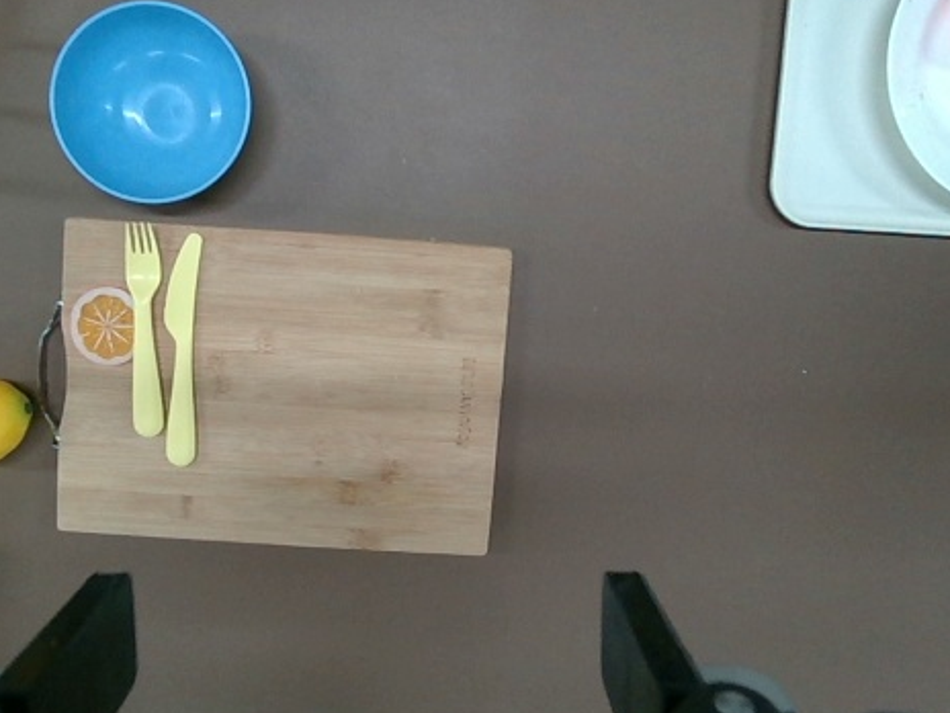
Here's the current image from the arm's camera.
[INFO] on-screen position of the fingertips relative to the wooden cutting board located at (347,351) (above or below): below
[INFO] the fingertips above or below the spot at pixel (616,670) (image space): above
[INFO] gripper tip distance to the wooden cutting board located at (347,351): 42.8 cm
